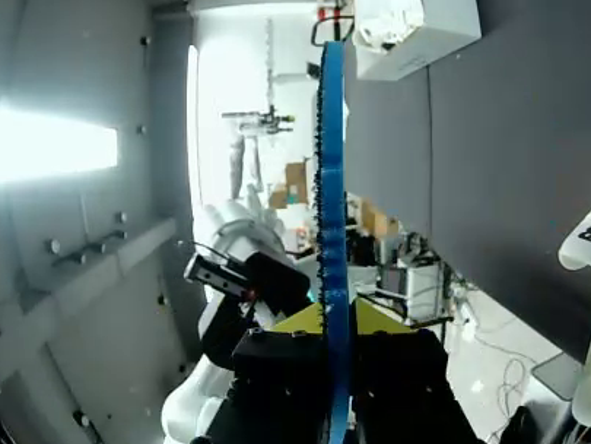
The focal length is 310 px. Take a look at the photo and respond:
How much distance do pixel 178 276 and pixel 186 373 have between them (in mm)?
1913

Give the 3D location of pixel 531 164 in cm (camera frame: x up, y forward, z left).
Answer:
(6.4, 28.6, -28.1)

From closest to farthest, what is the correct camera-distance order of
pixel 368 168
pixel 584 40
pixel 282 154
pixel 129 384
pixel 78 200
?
pixel 584 40 → pixel 368 168 → pixel 78 200 → pixel 129 384 → pixel 282 154

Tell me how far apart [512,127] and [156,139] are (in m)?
5.090

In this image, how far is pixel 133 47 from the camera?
3.696 m

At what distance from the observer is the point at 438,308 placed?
1905 mm

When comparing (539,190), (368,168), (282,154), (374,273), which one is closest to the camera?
(539,190)

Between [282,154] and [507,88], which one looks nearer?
[507,88]

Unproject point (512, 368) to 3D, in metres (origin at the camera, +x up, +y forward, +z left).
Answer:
(-0.817, 1.191, -1.087)

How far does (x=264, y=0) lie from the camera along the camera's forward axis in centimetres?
405.8

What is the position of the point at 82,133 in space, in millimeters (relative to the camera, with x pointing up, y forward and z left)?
(557, 1738, 1531)

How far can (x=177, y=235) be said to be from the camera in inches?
192.25

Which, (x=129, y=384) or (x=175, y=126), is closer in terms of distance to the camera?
(x=129, y=384)

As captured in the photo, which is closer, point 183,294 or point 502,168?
point 502,168

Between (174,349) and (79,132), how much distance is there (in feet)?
14.245

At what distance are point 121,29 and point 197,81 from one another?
1579 mm

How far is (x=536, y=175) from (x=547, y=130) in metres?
0.058

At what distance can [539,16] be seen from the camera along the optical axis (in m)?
0.208

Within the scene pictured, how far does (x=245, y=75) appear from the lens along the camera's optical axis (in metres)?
4.450

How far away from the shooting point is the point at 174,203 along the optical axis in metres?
4.780

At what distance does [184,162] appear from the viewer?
15.276ft

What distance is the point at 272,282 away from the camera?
0.820ft

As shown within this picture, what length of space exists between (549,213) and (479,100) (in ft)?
0.682
